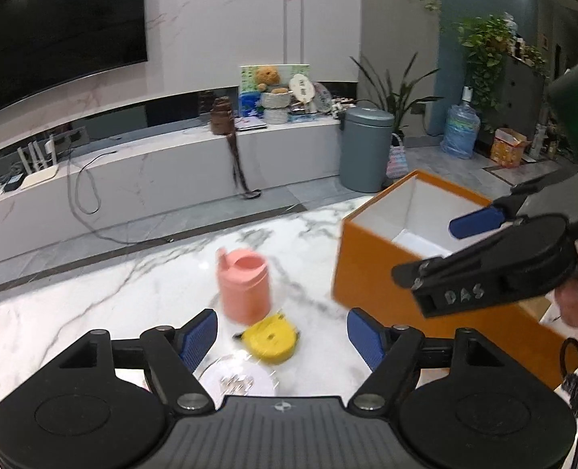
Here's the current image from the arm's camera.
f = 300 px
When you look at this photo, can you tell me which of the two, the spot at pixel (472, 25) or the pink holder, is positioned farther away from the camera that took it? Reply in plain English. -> Probably the spot at pixel (472, 25).
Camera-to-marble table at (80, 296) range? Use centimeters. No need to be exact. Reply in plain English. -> Its depth is about 35 cm.
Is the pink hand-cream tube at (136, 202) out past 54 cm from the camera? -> This photo doesn't show any pink hand-cream tube.
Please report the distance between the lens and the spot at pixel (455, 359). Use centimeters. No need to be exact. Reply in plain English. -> The spot at pixel (455, 359) sits about 7 cm away.
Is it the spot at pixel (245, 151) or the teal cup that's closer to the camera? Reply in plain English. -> The camera can't see the teal cup from here.
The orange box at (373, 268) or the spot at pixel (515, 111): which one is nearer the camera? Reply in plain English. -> Pretty sure it's the orange box at (373, 268).
